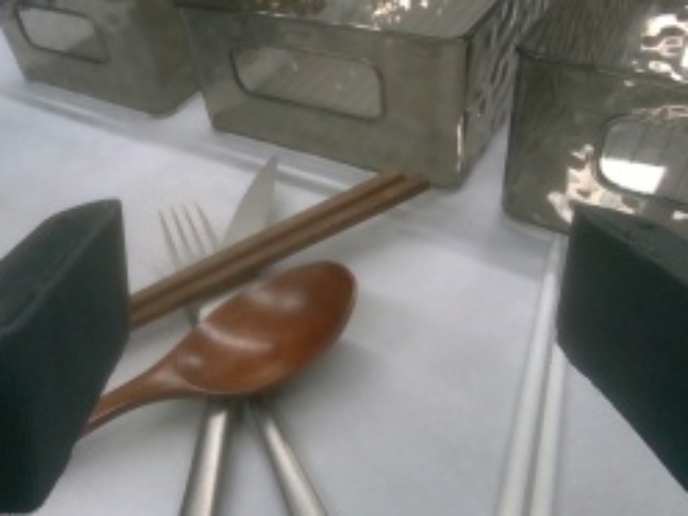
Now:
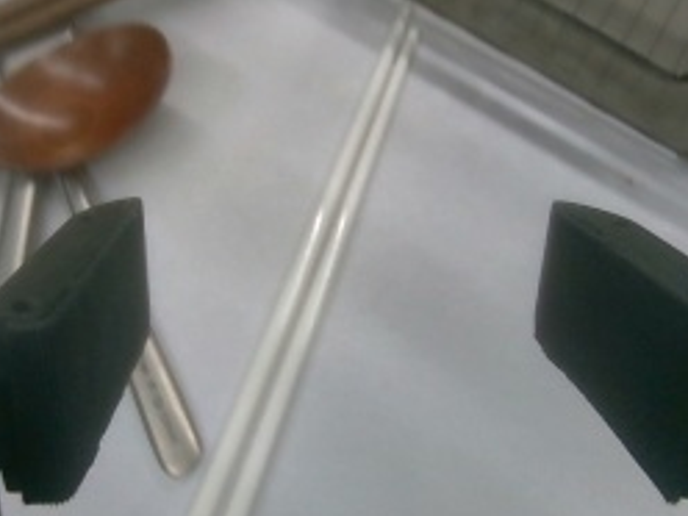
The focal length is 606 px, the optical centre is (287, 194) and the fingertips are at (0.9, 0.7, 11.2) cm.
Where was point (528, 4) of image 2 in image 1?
[681, 213]
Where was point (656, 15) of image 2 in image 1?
out of view
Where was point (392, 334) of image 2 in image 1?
out of view
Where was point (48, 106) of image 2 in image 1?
[248, 331]
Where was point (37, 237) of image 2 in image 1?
[228, 472]
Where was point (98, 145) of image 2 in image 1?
[294, 365]
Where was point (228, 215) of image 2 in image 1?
[422, 441]
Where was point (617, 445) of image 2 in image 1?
out of view
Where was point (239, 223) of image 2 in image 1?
[435, 449]
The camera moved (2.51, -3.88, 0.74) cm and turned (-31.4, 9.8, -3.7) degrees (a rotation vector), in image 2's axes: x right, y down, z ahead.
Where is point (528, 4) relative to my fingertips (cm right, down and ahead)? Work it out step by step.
Match in image 1: (681, 213)
Lens distortion: small
With the camera's turn undone = (681, 213) rotated by (31.4, -9.8, 3.7) degrees = (594, -109)
Parallax in y = -109 - 4 = -113 px
Pixels from centre = -109 - 194 = -303 px
Depth = (focal length × move down - pixels from centre × move ahead) / parallax = (606 × (-3.88) - (-303) × 0.74) / (-113) = (-2351.28 - (-224.22)) / (-113) = -2127.06 / (-113) = 18.8 cm
Right of the camera = (x - centre x) × depth / focal length = (528 - 287) × 18.8 / 606 = 7.5 cm
Down from the camera = (y - centre y) × depth / focal length = (4 - 194) × 18.8 / 606 = -5.9 cm
Offset = (right, down, depth) - fingertips = (7.5, -5.9, 18.8) - (0.9, 0.7, 11.2) = (6.6, -6.6, 7.6) cm
Would the fingertips close on that exact spot? no
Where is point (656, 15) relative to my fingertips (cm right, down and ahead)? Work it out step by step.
Match in image 1: out of view, so can't triangulate
Depth ≈ 17.0 cm
Right of the camera ≈ 10.5 cm
Down from the camera ≈ -5.1 cm
Offset = (right, down, depth) - fingertips = (10.5, -5.1, 17.0) - (0.9, 0.7, 11.2) = (9.6, -5.8, 5.8) cm
Would the fingertips close on that exact spot? no
